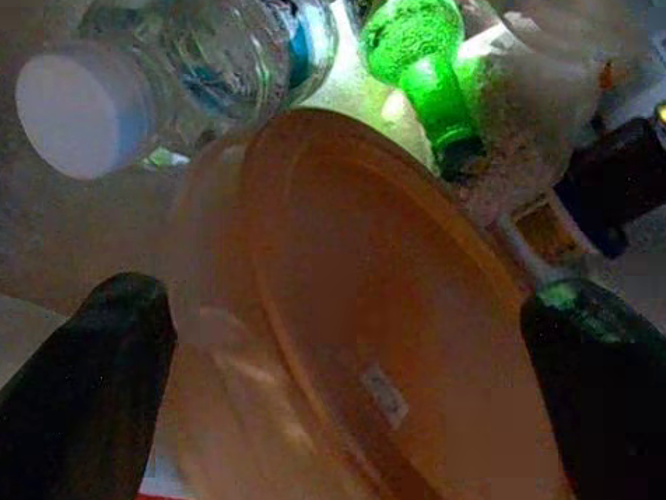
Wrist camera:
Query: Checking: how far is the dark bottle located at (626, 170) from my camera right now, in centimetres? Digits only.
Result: 40.8
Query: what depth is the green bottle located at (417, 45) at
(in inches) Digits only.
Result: 13.2
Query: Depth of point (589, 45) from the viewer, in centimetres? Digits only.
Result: 34.8
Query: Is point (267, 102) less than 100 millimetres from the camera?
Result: No.
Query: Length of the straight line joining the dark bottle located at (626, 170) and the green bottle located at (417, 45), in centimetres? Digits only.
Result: 18.3
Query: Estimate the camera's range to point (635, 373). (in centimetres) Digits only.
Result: 7.3
